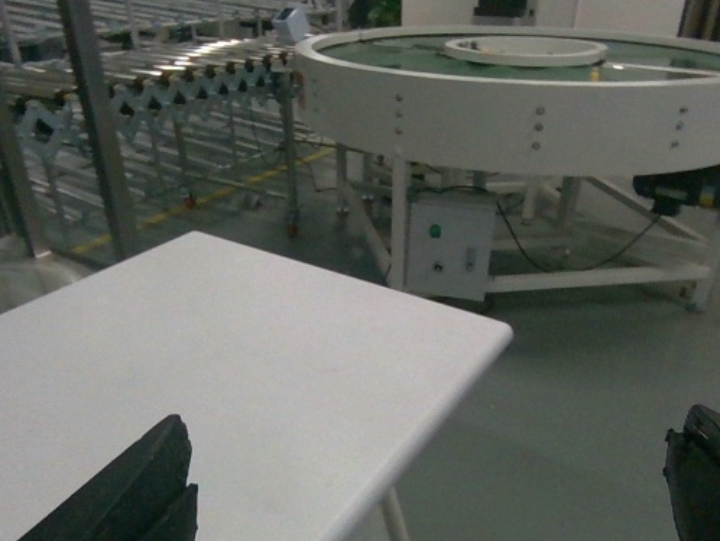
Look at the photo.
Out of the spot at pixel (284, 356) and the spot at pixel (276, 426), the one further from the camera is the spot at pixel (284, 356).
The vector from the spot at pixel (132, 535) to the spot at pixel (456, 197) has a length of 180 centimetres.
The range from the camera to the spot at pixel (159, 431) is 9 centimetres.
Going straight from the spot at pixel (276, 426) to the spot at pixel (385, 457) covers 10 centimetres.
